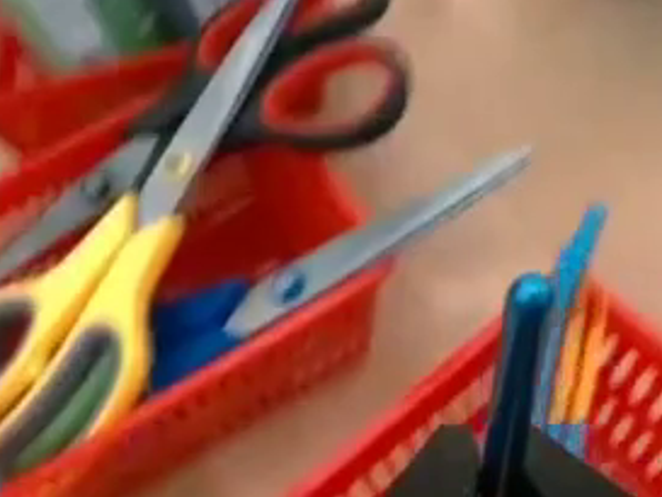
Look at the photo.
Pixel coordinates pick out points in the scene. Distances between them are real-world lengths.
distance from the spot at (311, 98) to the spot at (461, 151) is roughly 8.0 cm
The brush at (508, 452) lies at roughly 8.7 cm from the camera.
From the viewpoint of this photo, the spot at (597, 93) is 31.7 cm away.
Relative to the camera, the spot at (340, 389) sits at a depth of 26.5 cm.
The estimated depth of the spot at (461, 151) from the camera is 31.4 cm.
The picture puts the spot at (217, 129) at a depth of 24.9 cm.
Between the spot at (597, 93) and the brush at (508, 452), the distance is 26.2 cm.
